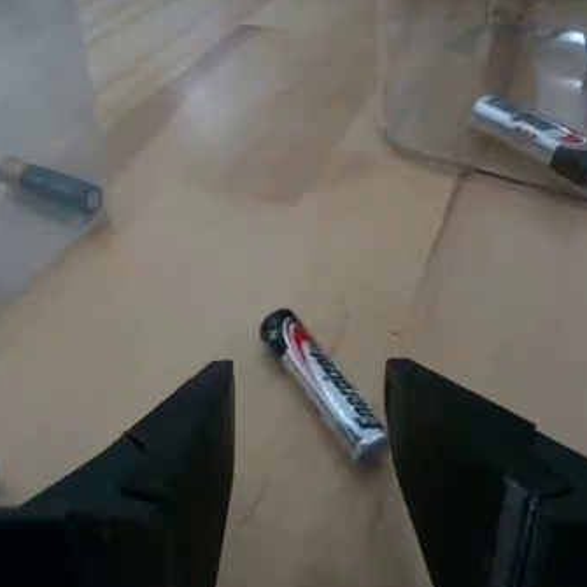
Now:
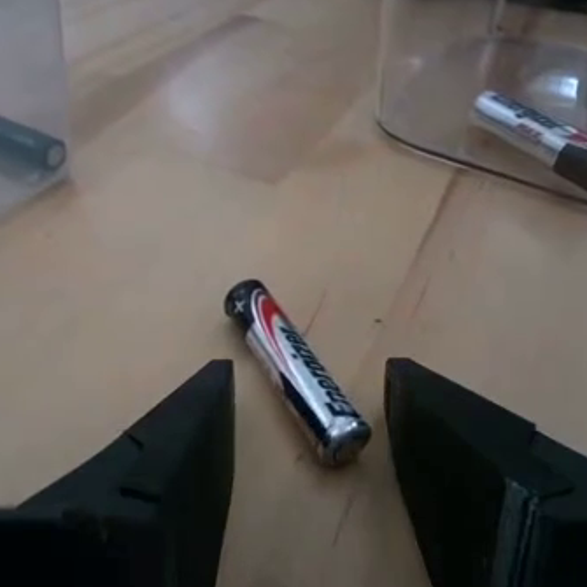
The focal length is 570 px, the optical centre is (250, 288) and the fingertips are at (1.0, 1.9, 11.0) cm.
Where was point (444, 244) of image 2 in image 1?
[452, 252]
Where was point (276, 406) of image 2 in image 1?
[312, 421]
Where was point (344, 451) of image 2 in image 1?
[371, 458]
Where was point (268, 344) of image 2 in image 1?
[301, 367]
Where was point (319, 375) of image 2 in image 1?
[348, 393]
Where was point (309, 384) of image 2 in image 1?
[339, 402]
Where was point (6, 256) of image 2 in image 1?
[63, 301]
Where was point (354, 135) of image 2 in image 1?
[362, 145]
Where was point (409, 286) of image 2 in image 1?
[421, 297]
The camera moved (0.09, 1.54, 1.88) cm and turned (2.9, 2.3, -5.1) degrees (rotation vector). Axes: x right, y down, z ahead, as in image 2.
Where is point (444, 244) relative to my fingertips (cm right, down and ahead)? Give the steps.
Match in image 1: (452, 252)
Lens distortion: small
Without the rotation = (452, 252) rotated by (-2.9, -2.3, 5.1) degrees = (427, 298)
Disparity in y = 298 - 244 = 54 px
Pixels from centre = 298 - 288 = 10 px
Depth = (focal length * move down - pixels from centre * move ahead) / disparity = (570 * 1.54 - 10 * 1.88) / 54 = (877.8 - 18.8) / 54 = 859 / 54 = 15.9 cm
Right of the camera = (x - centre x) * depth / focal length = (444 - 250) * 15.9 / 570 = 5.4 cm
Down from the camera = (y - centre y) * depth / focal length = (244 - 288) * 15.9 / 570 = -1.2 cm
Offset = (right, down, depth) - fingertips = (5.4, -1.2, 15.9) - (1.0, 1.9, 11.0) = (4.4, -3.1, 4.9) cm
Would closing now pinch that exact spot? no
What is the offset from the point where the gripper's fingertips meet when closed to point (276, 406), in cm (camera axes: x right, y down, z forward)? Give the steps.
Match in image 1: (312, 421)
Lens distortion: small
Without the rotation = (312, 421) rotated by (-2.9, -2.3, 5.1) degrees = (276, 455)
Disparity in y = 455 - 406 = 49 px
Pixels from centre = 455 - 288 = 167 px
Depth = (focal length * move down - pixels from centre * move ahead) / disparity = (570 * 1.54 - 167 * 1.88) / 49 = (877.8 - 313.96) / 49 = 563.84 / 49 = 11.5 cm
Right of the camera = (x - centre x) * depth / focal length = (276 - 250) * 11.5 / 570 = 0.5 cm
Down from the camera = (y - centre y) * depth / focal length = (406 - 288) * 11.5 / 570 = 2.4 cm
Offset = (right, down, depth) - fingertips = (0.5, 2.4, 11.5) - (1.0, 1.9, 11.0) = (-0.5, 0.5, 0.5) cm
Would closing now pinch that exact spot? yes
